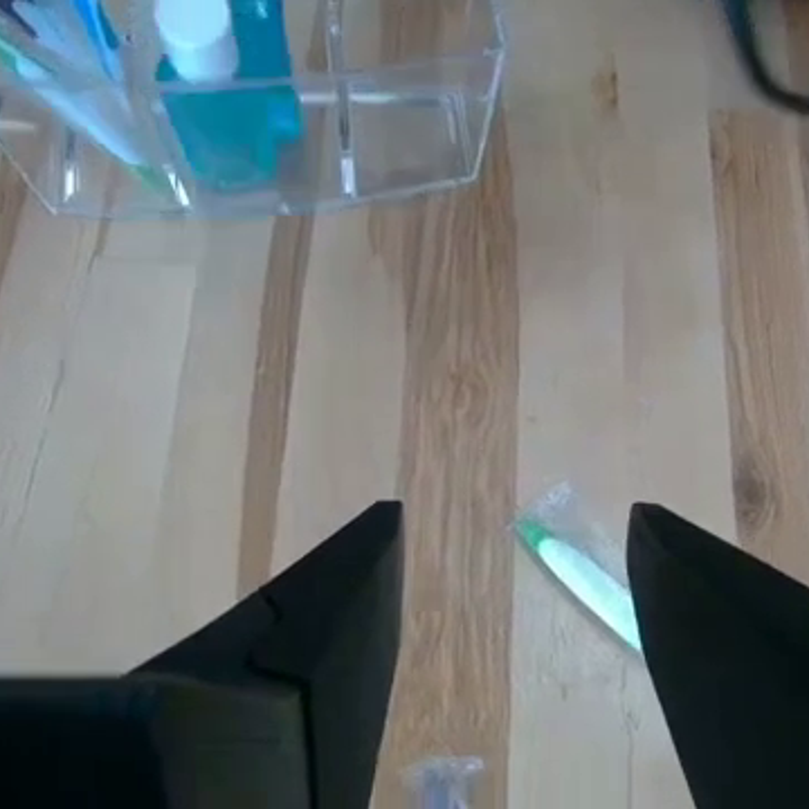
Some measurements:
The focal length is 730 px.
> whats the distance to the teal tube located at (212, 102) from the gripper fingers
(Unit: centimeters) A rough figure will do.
22
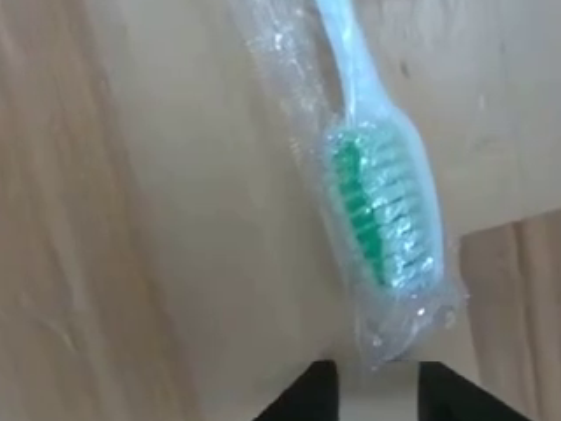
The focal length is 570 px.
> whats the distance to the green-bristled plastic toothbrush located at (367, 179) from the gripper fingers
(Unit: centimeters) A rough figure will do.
4
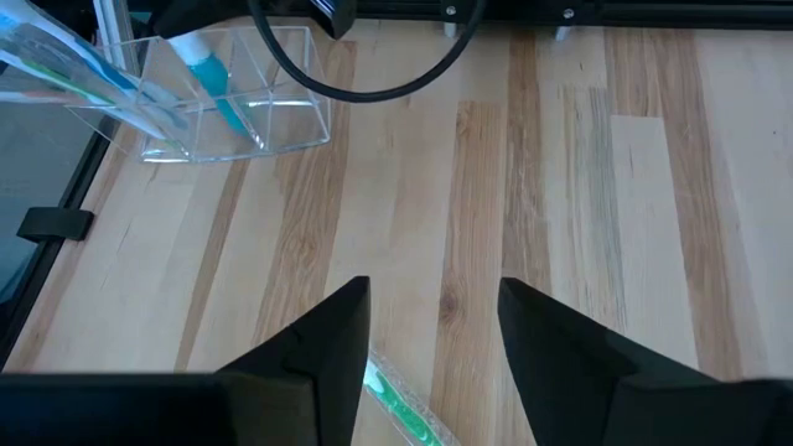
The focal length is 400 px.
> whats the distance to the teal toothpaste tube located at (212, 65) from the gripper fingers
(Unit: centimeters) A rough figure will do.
28
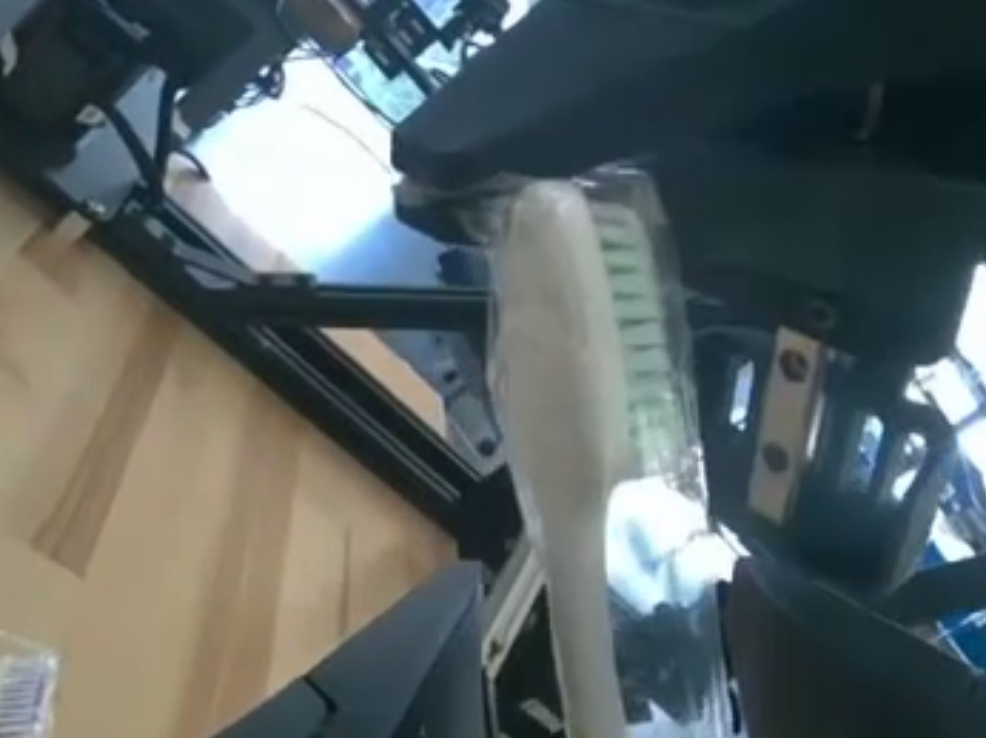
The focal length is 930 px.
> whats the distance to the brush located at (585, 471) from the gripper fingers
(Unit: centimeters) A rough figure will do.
2
